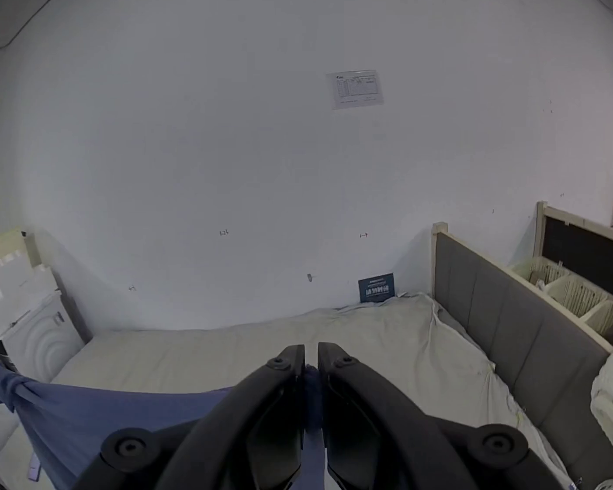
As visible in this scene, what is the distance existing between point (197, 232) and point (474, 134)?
54.80 inches

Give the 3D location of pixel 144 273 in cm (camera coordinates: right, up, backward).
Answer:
(-85.0, -15.4, -112.4)

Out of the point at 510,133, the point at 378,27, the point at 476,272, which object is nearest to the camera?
the point at 476,272

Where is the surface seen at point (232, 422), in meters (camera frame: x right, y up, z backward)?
(-0.020, -0.048, -0.054)

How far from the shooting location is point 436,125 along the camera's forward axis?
930 mm

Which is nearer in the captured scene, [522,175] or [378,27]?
[378,27]

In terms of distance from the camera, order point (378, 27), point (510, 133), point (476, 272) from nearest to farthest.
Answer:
point (476, 272), point (378, 27), point (510, 133)

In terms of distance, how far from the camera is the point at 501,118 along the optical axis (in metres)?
0.897

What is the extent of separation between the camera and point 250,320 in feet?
3.954

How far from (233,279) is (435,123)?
46.51 inches

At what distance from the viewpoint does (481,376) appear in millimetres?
561

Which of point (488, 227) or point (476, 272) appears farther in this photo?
point (488, 227)

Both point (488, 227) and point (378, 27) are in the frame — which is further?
point (488, 227)

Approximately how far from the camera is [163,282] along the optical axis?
113.8cm

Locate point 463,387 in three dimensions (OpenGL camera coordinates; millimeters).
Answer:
(458, -428, -559)

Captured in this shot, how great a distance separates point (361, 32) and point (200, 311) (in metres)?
1.540

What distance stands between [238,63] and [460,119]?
1030mm

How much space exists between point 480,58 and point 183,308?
2.013 meters

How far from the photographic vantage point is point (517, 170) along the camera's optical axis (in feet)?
3.225

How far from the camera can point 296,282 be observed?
1.148 m

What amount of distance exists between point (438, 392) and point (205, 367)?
0.859 m

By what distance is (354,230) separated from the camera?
108.0 centimetres

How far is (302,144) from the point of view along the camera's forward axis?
96.4 cm
